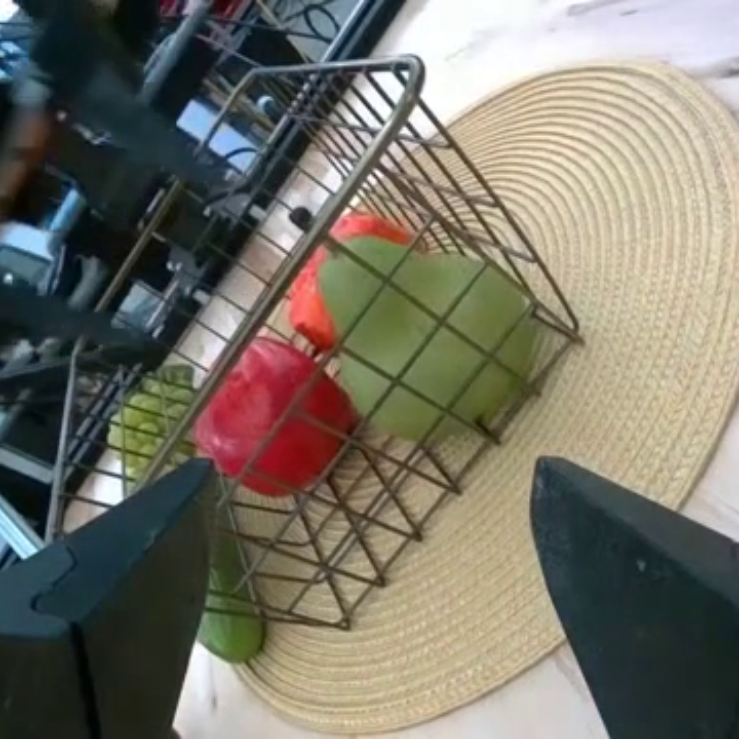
The side-to-side move that centers the gripper on the cucumber @ x=232, y=635 is 51 millimetres to the left.
From the look of it, the cucumber @ x=232, y=635 is 326 millimetres from the camera.
Horizontally, the pear is offset from the gripper to the right.
In the camera picture, the jaws need to travel toward the cucumber @ x=232, y=635 by going down.
